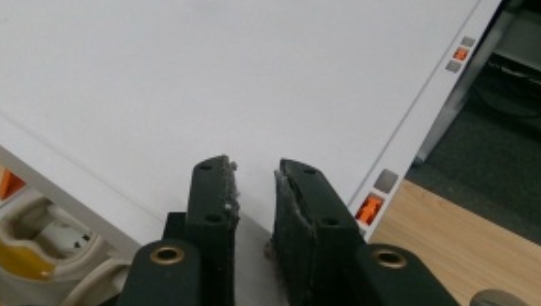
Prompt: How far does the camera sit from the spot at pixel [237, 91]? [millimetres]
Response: The distance from the camera to the spot at pixel [237, 91] is 166mm.

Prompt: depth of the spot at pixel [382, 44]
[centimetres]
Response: The depth of the spot at pixel [382, 44] is 20.5cm.

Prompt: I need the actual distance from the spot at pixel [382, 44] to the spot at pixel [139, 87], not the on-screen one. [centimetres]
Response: distance from the spot at pixel [382, 44] to the spot at pixel [139, 87] is roughly 11.7cm

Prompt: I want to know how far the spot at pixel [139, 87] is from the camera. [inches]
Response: From the viewpoint of this photo, the spot at pixel [139, 87] is 6.2in away.

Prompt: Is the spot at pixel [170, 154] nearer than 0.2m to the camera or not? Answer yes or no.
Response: Yes.

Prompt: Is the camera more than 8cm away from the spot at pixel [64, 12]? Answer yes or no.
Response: Yes.

